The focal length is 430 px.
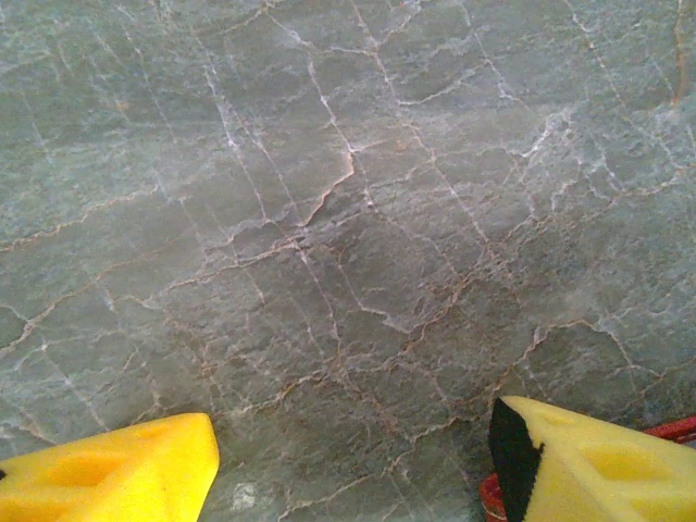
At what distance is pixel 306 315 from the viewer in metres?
0.094

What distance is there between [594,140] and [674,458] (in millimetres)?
67

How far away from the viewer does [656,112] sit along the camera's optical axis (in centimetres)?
9.8

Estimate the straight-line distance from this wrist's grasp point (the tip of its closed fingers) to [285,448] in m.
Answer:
0.016

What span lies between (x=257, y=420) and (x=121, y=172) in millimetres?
61

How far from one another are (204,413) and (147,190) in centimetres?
5.0

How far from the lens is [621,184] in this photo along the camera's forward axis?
0.323 feet

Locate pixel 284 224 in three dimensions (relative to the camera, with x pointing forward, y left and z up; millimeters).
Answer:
(93, 13, 8)

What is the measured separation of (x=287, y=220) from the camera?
0.305 ft

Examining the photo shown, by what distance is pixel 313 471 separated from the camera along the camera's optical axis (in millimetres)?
96

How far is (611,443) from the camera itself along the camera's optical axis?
0.229 ft

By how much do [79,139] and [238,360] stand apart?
0.188ft

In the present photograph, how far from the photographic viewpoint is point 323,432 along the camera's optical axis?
0.096m

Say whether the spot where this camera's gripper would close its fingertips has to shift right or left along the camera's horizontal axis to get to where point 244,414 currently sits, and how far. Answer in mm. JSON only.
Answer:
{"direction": "left", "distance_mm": 23}

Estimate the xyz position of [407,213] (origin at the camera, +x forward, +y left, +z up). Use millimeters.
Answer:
(95, -14, 11)

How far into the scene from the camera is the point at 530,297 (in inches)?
3.87

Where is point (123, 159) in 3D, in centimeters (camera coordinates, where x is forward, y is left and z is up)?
(9.0, 4.6, 2.2)

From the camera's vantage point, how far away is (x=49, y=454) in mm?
71

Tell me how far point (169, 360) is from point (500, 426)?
7.1 centimetres

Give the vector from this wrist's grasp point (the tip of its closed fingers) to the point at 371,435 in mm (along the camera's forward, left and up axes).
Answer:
(3, -5, -5)

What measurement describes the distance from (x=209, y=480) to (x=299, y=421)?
0.078ft

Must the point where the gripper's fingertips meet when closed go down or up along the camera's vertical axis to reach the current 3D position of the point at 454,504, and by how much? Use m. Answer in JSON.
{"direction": "down", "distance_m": 0.022}
